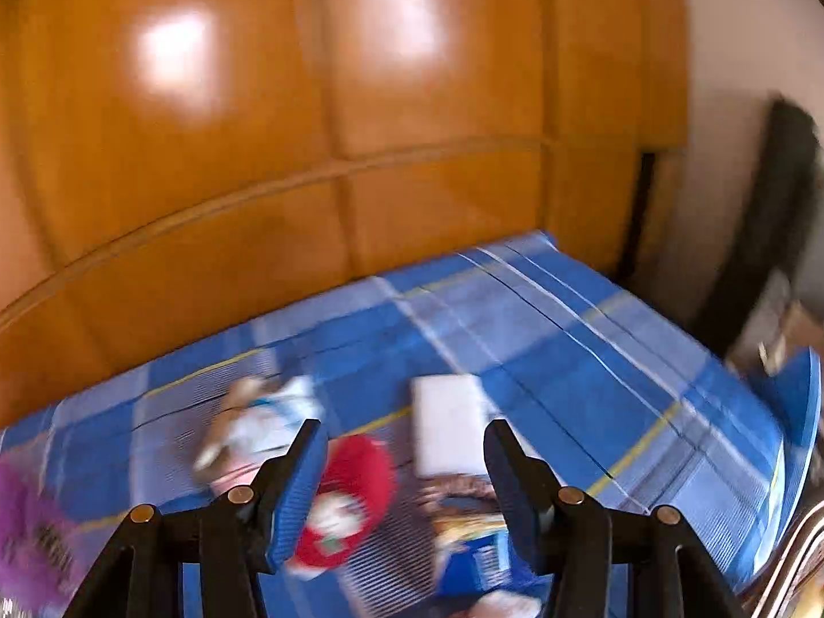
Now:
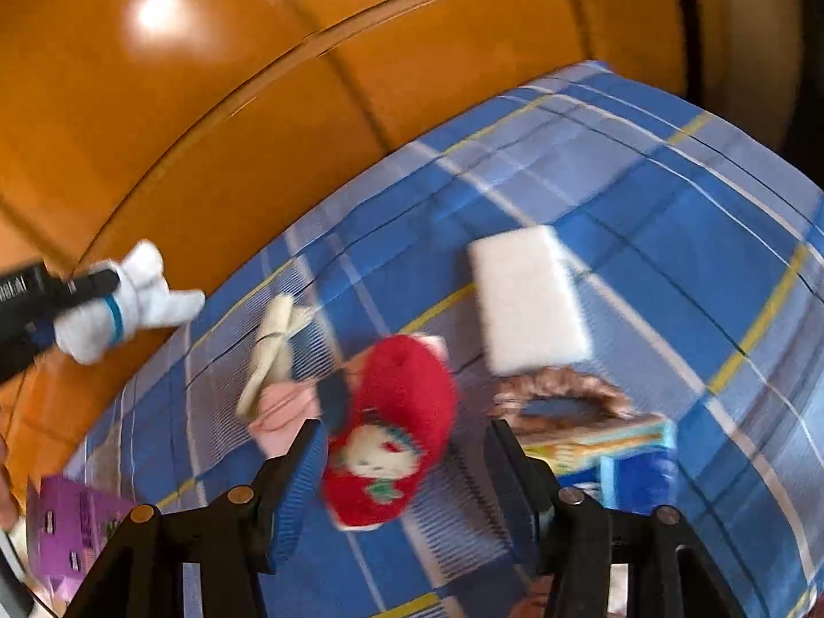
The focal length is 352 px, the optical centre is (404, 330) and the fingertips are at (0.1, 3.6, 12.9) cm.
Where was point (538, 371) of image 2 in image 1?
[453, 477]
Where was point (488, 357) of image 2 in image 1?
[415, 463]
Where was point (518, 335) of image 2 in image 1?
[440, 450]
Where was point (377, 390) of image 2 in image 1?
[338, 469]
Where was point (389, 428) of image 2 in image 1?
[343, 498]
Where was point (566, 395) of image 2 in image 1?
[472, 495]
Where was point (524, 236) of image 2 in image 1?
[456, 380]
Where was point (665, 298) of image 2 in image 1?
[554, 437]
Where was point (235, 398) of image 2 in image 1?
[191, 452]
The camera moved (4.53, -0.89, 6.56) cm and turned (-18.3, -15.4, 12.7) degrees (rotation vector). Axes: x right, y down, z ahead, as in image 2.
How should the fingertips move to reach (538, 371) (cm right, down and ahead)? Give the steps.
Same point in image 1: (453, 477)
Lens distortion: too large to triangulate
Depth by eye ≈ 16.6 cm
Right of the camera ≈ 6.7 cm
Down from the camera ≈ 2.1 cm
Offset = (right, down, depth) - fingertips = (6.7, 2.1, 16.6) - (0.1, 3.6, 12.9) = (6.6, -1.5, 3.7) cm
If I closed now, would that point be between the fingertips? no
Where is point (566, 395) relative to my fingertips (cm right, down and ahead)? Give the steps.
Same point in image 1: (472, 495)
Lens distortion: too large to triangulate
Depth by eye ≈ 15.9 cm
Right of the camera ≈ 8.0 cm
Down from the camera ≈ 3.2 cm
Offset = (right, down, depth) - fingertips = (8.0, 3.2, 15.9) - (0.1, 3.6, 12.9) = (7.9, -0.4, 3.0) cm
If I closed now, would that point be between the fingertips? no
